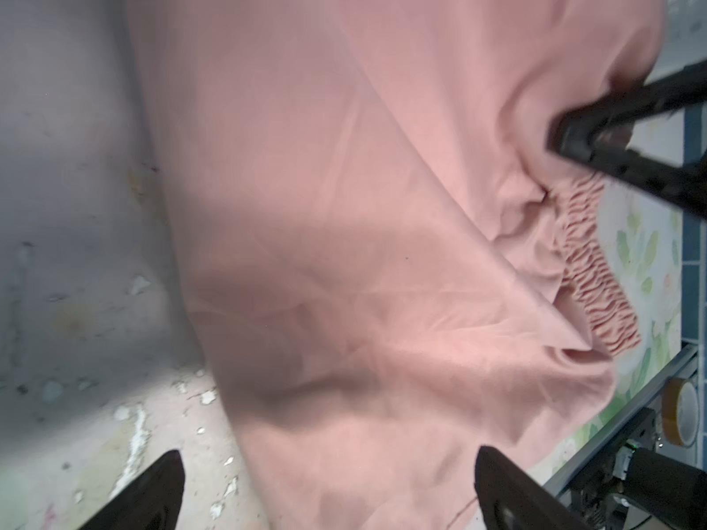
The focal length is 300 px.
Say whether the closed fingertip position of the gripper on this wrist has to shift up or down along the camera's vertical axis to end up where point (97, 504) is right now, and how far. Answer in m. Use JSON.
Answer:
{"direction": "down", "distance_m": 0.034}

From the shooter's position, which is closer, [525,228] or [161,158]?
[161,158]

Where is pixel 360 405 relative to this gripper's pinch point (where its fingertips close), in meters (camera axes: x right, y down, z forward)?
(0.012, 0.011, 0.061)

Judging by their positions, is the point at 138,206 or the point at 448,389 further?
the point at 448,389

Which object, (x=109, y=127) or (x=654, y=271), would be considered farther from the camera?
(x=654, y=271)

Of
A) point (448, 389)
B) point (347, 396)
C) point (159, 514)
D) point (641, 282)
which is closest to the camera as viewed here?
point (159, 514)

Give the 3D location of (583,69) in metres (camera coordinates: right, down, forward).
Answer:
(0.110, -0.087, 0.162)

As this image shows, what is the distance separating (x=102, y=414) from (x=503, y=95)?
22.8 centimetres

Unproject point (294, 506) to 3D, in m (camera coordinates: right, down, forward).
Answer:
(-0.030, 0.113, 0.139)

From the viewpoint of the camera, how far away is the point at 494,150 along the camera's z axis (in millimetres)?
170

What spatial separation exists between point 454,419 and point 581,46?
0.610 ft

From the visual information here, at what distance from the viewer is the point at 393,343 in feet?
0.512

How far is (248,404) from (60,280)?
88 mm

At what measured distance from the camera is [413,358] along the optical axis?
0.161 metres

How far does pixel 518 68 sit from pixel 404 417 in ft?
0.568

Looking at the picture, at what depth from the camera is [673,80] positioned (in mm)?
123

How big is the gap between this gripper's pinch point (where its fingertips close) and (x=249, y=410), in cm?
5.8

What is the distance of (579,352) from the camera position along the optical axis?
0.205m

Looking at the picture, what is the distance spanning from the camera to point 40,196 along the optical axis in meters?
0.102

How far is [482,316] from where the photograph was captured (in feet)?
0.548

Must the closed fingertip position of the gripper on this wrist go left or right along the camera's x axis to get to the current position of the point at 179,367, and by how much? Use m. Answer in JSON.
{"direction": "left", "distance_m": 0.069}

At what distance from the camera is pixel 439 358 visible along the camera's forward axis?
0.168 meters

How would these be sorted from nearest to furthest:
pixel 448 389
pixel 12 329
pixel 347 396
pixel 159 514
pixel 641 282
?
pixel 159 514, pixel 12 329, pixel 347 396, pixel 448 389, pixel 641 282

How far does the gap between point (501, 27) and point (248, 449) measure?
0.216 m

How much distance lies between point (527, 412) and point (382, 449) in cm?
9.8

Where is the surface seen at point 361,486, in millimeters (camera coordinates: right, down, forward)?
(4, 112, 154)

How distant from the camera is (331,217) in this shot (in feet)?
0.413
